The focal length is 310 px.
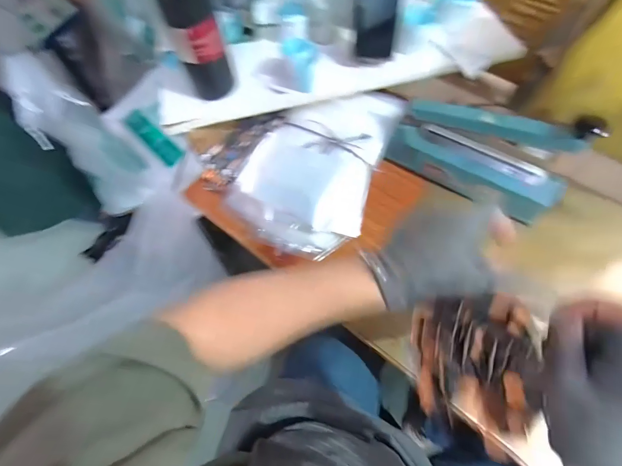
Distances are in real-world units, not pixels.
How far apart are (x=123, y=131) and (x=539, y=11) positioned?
1.49 m

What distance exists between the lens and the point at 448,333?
0.23m

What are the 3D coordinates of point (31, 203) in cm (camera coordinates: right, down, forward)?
(-64.0, -6.7, 72.6)

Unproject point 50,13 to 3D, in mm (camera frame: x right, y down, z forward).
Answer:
(-876, -740, 1075)

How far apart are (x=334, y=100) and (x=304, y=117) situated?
2.87 inches

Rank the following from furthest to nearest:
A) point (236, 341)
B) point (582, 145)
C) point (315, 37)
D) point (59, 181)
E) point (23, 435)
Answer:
1. point (59, 181)
2. point (315, 37)
3. point (582, 145)
4. point (236, 341)
5. point (23, 435)

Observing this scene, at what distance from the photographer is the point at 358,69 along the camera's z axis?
1.960ft

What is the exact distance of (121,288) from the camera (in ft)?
1.44

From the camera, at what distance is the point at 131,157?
90.4cm

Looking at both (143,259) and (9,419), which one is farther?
(143,259)

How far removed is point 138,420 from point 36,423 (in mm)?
54

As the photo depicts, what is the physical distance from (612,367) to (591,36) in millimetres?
596

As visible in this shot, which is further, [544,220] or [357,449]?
[544,220]

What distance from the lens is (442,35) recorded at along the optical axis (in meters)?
0.57

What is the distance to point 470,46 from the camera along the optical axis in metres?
0.57

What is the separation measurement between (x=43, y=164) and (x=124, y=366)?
0.73 metres

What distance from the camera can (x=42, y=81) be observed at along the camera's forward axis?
58.7cm

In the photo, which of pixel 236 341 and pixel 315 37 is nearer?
pixel 236 341

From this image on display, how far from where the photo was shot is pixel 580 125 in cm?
42.4

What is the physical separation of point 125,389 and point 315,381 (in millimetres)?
326

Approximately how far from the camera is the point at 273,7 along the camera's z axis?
2.056ft

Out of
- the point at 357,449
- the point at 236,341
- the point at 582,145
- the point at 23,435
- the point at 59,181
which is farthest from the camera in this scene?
the point at 59,181

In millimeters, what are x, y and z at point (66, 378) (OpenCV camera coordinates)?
(-156, 93, 200)
